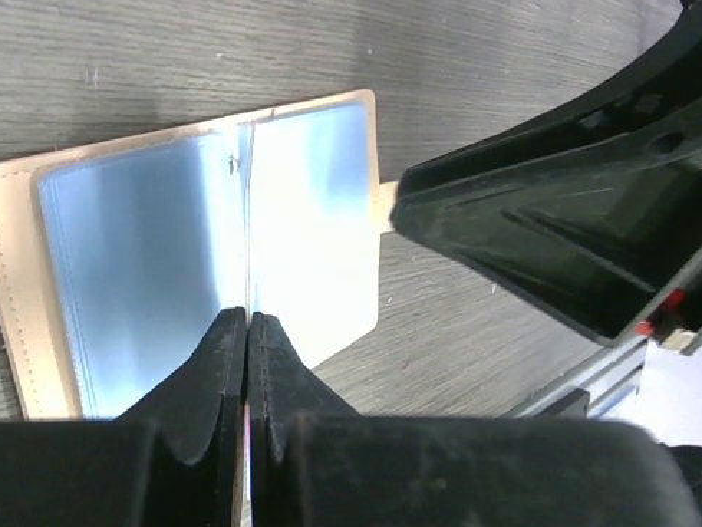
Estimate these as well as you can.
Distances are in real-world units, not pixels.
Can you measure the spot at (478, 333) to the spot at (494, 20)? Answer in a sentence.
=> The segment joining the spot at (478, 333) and the spot at (494, 20) has a length of 6.8 inches.
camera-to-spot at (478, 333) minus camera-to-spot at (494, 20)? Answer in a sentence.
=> The distance from the camera to the spot at (478, 333) exceeds that to the spot at (494, 20) by 2.4 inches.
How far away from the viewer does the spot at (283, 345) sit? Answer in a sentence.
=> The distance between the lens and the spot at (283, 345) is 4.7 inches.
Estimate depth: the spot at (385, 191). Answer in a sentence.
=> The range from the camera to the spot at (385, 191) is 10.5 inches.
